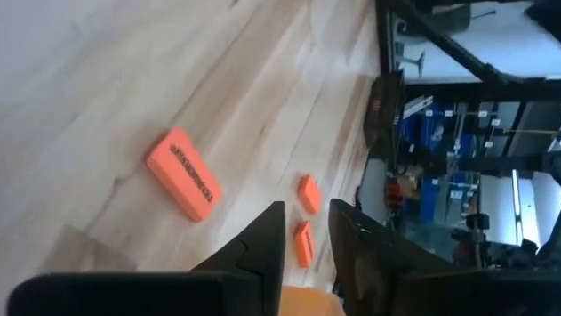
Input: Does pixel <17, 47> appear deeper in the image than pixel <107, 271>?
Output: no
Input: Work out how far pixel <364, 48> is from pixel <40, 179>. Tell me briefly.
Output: Just about 49.5 cm.
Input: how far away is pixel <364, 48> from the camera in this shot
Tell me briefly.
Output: Looks like 49.4 cm.
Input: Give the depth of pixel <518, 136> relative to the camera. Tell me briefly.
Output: Roughly 494.7 cm from the viewpoint.
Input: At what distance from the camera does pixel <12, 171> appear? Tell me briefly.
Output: 9.5 cm from the camera.
